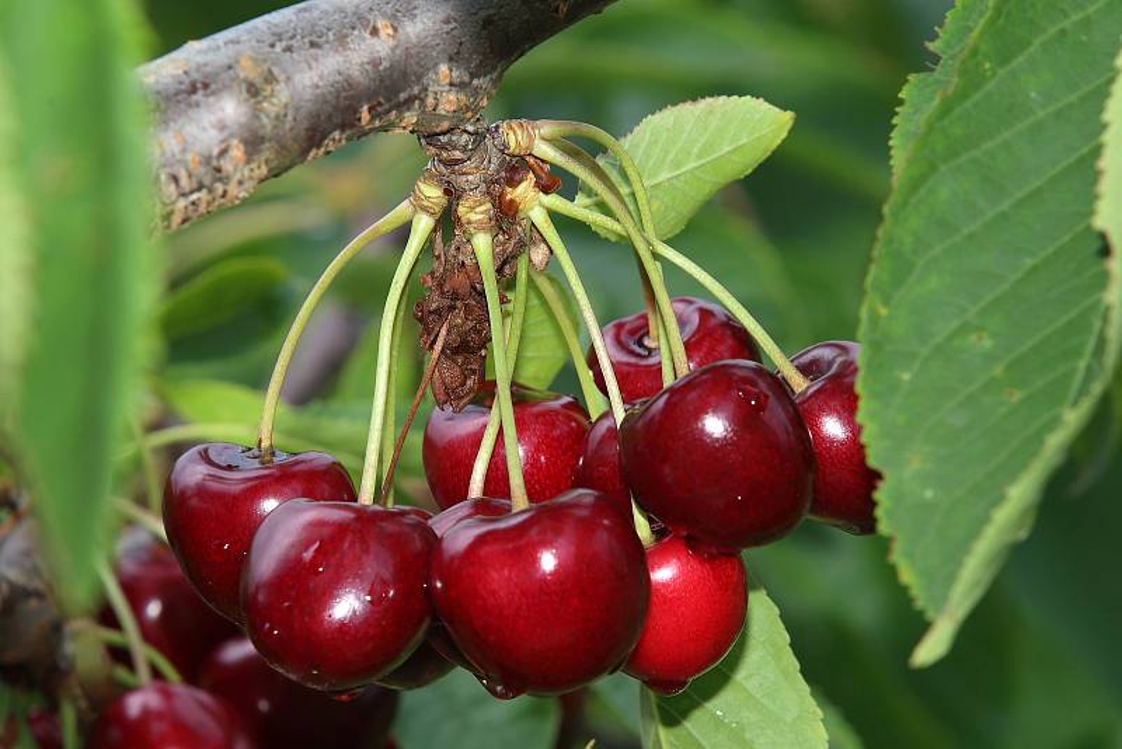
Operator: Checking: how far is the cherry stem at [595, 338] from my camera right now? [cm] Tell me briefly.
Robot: About 27.0 cm from the camera.
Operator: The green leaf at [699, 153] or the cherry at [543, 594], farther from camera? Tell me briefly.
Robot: The green leaf, I'd say.
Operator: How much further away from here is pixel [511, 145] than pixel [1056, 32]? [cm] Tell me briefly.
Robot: By about 3.7 cm.
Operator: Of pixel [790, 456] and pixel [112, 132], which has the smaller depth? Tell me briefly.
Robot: Closer: pixel [112, 132]
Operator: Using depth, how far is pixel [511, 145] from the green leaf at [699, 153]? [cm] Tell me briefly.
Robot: Just about 3.4 cm.
